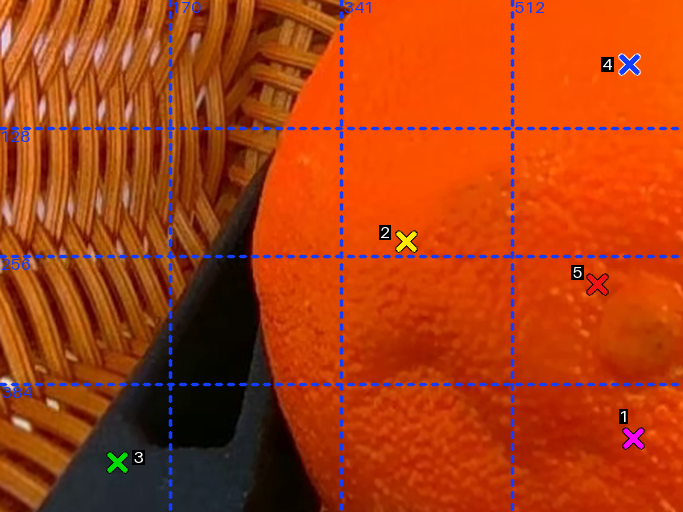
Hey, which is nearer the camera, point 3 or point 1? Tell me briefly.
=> point 1
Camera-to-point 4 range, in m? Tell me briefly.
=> Approximately 0.067 m.
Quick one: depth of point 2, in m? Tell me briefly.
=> Around 0.076 m.
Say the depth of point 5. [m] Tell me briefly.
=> Roughly 0.068 m.
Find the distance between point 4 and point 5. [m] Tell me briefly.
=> The distance is about 0.016 m.
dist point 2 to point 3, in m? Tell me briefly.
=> Around 0.033 m.
